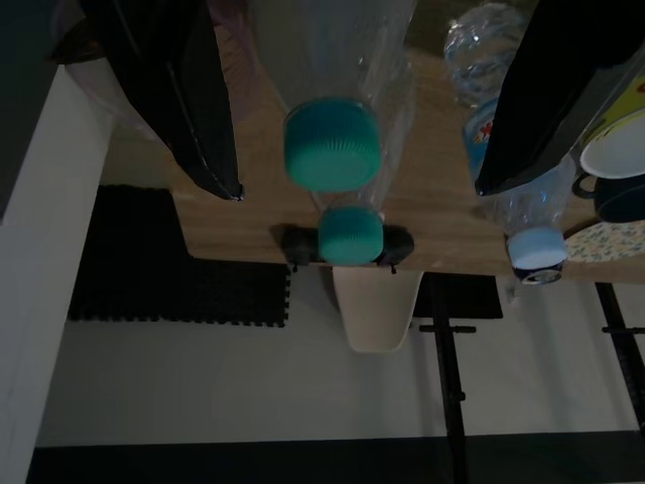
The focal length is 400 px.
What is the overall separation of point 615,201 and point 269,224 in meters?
0.45

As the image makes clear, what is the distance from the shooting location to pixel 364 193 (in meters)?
0.18

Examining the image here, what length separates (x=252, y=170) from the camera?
0.49 m

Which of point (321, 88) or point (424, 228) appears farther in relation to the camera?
point (424, 228)

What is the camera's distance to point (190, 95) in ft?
0.23

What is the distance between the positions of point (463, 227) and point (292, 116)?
558mm

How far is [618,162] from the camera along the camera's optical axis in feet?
1.08

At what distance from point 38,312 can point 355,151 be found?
1.268 feet

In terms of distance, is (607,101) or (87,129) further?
(87,129)

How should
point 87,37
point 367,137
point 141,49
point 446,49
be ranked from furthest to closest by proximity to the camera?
point 446,49 → point 87,37 → point 367,137 → point 141,49

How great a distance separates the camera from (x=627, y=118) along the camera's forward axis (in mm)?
280

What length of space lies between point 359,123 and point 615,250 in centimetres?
78.4

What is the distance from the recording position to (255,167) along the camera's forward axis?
0.48 m

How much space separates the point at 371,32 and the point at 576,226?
2.134ft

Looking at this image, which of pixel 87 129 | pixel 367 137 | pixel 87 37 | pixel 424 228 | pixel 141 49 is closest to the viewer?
pixel 141 49

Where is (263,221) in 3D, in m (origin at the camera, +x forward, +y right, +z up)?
(0.601, -0.089, 0.041)

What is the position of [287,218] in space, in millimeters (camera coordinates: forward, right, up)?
(598, -53, 45)

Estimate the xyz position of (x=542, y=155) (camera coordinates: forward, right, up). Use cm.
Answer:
(8.3, 4.6, 1.9)

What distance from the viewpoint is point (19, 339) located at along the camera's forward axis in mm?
341

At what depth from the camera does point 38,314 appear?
14.60 inches

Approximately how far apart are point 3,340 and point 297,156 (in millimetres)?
338

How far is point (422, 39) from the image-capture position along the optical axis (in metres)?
0.32

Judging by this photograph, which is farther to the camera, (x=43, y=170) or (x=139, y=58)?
(x=43, y=170)
